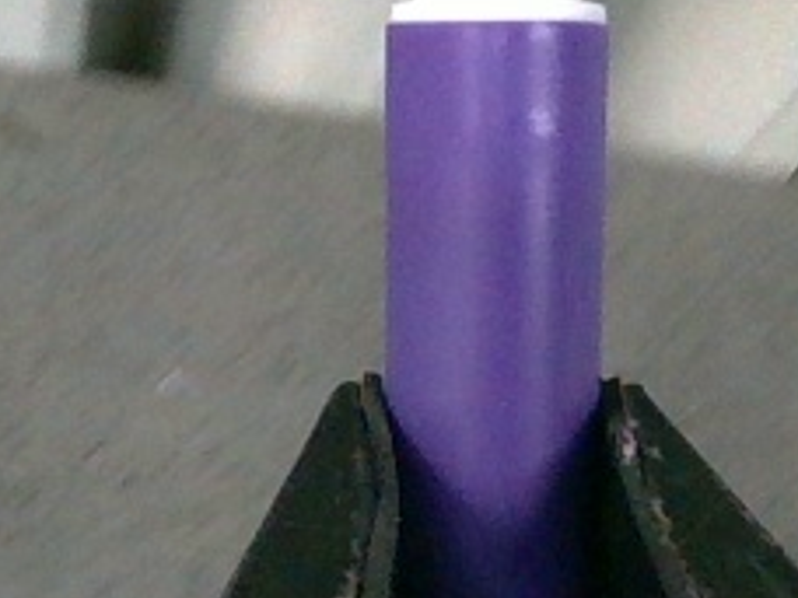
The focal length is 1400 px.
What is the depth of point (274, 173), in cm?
40.2
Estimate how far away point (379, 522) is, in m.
0.082
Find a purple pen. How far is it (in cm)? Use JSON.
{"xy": [495, 40], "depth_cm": 8.9}
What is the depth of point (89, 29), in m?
0.426
